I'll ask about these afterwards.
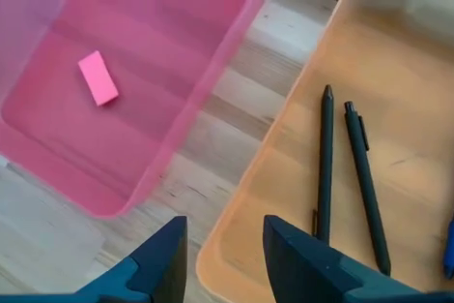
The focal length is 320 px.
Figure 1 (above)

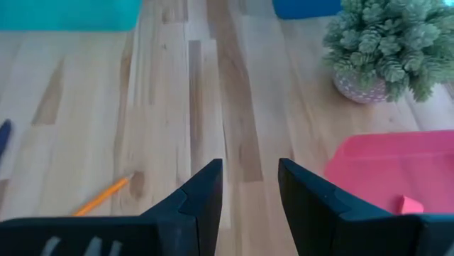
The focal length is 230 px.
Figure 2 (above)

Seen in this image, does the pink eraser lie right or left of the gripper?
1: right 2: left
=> 1: right
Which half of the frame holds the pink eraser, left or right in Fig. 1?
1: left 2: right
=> 1: left
